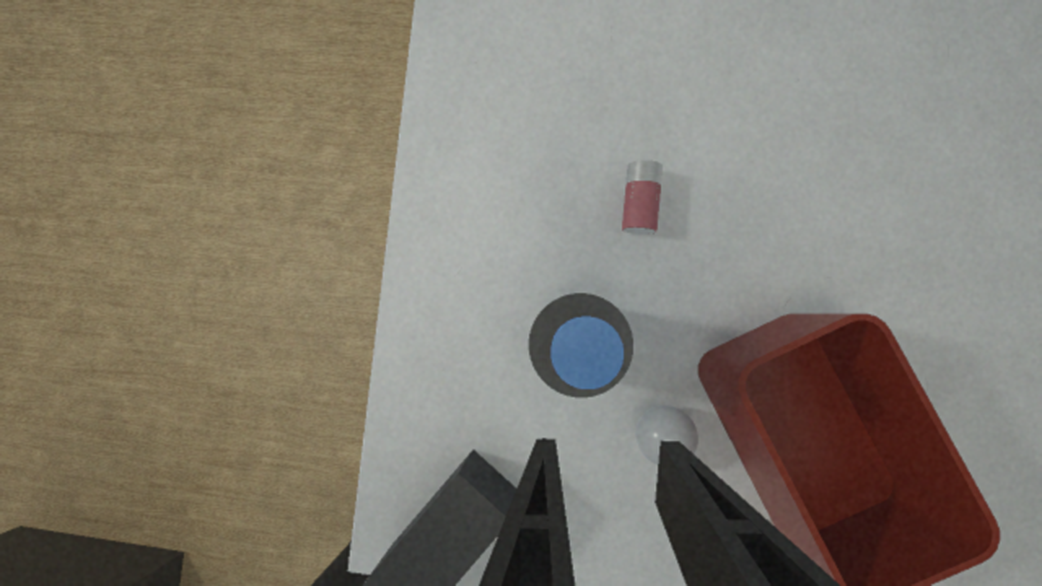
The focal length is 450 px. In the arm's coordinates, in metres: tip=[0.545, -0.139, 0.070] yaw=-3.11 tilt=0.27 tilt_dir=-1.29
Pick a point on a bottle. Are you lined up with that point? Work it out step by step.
Bottle: pixel (580, 345)
Going straight down, the gripper lands at: (577, 381)
Offset right in the image ≈ 0.000 m
Offset up in the image ≈ 0.018 m
Image right, in the arm's axes = (cos(yaw), sin(yaw)) = (cos(-3.11), sin(-3.11)) = (-1.000, -0.032)
Image up, in the arm's axes = (-sin(yaw), cos(yaw)) = (0.032, -1.000)
Move = offset right × image right + offset up × image up = 0.000 × (-1.000, -0.032) + 0.018 × (0.032, -1.000) = (0.001, -0.018) m
Target = tip + move = (0.545, -0.139) + (0.001, -0.018) = (0.546, -0.157) m
Distance to move = √(0.001² + (-0.018)²) = 0.018 m
Lined up (within 0.02 m)? 0.018 < 0.02, so yes
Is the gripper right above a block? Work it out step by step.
Block: pixel (448, 529)
Going straight down, the gripper lands at: (577, 381)
Offset right in the image ≈ -0.079 m
Offset up in the image ≈ -0.113 m
Image right, in the arm's axes = (cos(yaw), sin(yaw)) = (cos(-3.11), sin(-3.11)) = (-1.000, -0.032)
Image up, in the arm's axes = (-sin(yaw), cos(yaw)) = (0.032, -1.000)
Move = offset right × image right + offset up × image up = -0.079 × (-1.000, -0.032) + (-0.113) × (0.032, -1.000) = (0.075, 0.116) m
Target = tip + move = (0.545, -0.139) + (0.075, 0.116) = (0.620, -0.023) m
Distance to move = √(0.075² + 0.116²) = 0.138 m
Lined up (within 0.02 m)? 0.138 ≥ 0.02, so no
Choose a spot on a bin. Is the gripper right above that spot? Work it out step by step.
Bin: pixel (849, 450)
Going straight down, the gripper lands at: (577, 381)
Offset right in the image ≈ 0.204 m
Offset up in the image ≈ -0.063 m
Image right, in the arm's axes = (cos(yaw), sin(yaw)) = (cos(-3.11), sin(-3.11)) = (-1.000, -0.032)
Image up, in the arm's axes = (-sin(yaw), cos(yaw)) = (0.032, -1.000)
Move = offset right × image right + offset up × image up = 0.204 × (-1.000, -0.032) + (-0.063) × (0.032, -1.000) = (-0.206, 0.056) m
Target = tip + move = (0.545, -0.139) + (-0.206, 0.056) = (0.339, -0.083) m
Distance to move = √((-0.206)² + 0.056²) = 0.213 m
Lined up (within 0.02 m)? 0.213 ≥ 0.02, so no
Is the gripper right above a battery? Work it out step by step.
Battery: pixel (642, 197)
Going straight down, the gripper lands at: (577, 381)
Offset right in the image ≈ 0.051 m
Offset up in the image ≈ 0.116 m
Image right, in the arm's axes = (cos(yaw), sin(yaw)) = (cos(-3.11), sin(-3.11)) = (-1.000, -0.032)
Image up, in the arm's axes = (-sin(yaw), cos(yaw)) = (0.032, -1.000)
Move = offset right × image right + offset up × image up = 0.051 × (-1.000, -0.032) + 0.116 × (0.032, -1.000) = (-0.047, -0.118) m
Target = tip + move = (0.545, -0.139) + (-0.047, -0.118) = (0.498, -0.257) m
Distance to move = √((-0.047)² + (-0.118)²) = 0.127 m
Lined up (within 0.02 m)? 0.127 ≥ 0.02, so no
